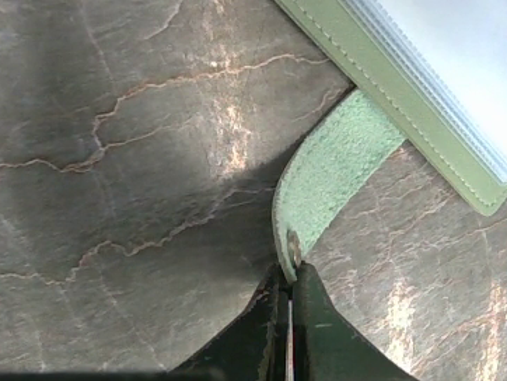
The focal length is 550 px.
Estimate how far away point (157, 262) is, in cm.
13.7
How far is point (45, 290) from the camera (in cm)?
12.8
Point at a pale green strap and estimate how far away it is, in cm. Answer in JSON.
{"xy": [353, 140], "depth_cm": 14.7}
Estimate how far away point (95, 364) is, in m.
0.141
